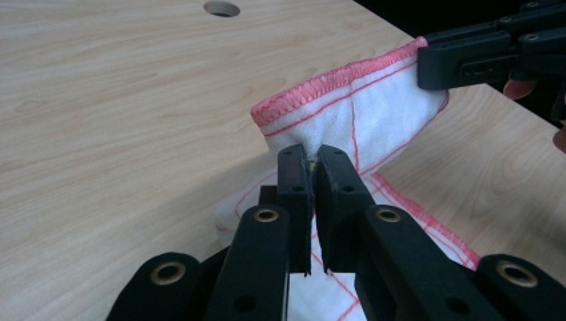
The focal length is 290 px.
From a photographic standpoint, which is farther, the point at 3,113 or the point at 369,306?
the point at 3,113

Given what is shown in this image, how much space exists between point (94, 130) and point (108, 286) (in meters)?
0.13

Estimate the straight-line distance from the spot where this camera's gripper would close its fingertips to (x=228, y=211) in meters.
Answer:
0.10

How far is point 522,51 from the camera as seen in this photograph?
0.439 feet

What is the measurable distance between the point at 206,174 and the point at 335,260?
0.528 feet

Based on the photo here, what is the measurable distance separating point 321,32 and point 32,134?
1.145 ft

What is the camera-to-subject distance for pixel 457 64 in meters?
0.15

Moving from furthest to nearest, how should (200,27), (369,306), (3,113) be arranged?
1. (200,27)
2. (3,113)
3. (369,306)

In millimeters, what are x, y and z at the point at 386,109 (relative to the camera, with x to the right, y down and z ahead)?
(53, -26, 148)

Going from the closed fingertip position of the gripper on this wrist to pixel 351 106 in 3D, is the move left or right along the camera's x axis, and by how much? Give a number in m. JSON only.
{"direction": "right", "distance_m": 0.019}

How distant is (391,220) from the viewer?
0.07 meters

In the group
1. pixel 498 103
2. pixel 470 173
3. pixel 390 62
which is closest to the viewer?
pixel 390 62

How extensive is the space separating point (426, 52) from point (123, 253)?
0.672ft

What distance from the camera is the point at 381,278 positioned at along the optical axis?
2.53 inches

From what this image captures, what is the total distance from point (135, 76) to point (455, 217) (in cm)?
31.5

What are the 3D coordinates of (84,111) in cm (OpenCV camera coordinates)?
(-16.3, -4.0, 23.6)

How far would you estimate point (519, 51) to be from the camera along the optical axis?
135mm

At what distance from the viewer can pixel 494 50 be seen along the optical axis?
14.0cm

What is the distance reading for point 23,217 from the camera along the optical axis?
0.574 feet

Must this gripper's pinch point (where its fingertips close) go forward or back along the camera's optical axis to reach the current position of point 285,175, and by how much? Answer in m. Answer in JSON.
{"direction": "back", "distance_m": 0.028}

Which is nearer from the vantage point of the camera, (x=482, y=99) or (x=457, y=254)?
(x=457, y=254)

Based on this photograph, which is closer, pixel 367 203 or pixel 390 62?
pixel 367 203

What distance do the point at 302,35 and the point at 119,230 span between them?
327mm

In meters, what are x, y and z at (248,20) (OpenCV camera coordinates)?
(-0.046, -0.190, 0.391)

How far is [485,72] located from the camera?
0.15m

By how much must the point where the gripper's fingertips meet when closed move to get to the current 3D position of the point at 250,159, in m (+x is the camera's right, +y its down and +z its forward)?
(-0.036, -0.008, 0.124)

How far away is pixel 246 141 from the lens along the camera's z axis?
0.25m
